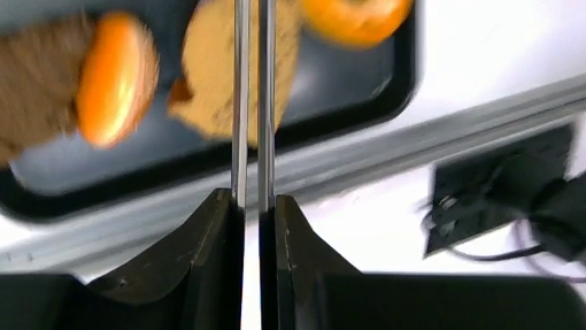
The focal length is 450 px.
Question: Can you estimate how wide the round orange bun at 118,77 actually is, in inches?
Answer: It measures about 1.7 inches.

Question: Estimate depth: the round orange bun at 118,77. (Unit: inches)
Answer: That's 10.7 inches.

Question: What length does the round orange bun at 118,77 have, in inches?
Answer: 3.3 inches.

